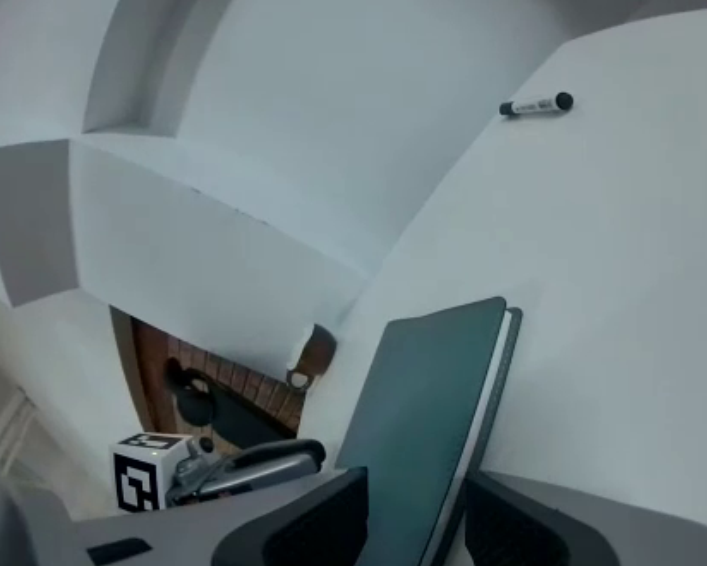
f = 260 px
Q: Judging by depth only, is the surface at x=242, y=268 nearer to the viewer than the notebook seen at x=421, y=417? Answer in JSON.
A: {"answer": false}
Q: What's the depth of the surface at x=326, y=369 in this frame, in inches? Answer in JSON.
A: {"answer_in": 19.0}
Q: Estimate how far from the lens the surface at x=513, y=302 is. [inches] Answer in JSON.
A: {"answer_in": 5.1}
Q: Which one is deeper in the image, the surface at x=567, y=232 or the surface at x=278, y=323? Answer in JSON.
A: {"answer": "surface at x=278, y=323"}
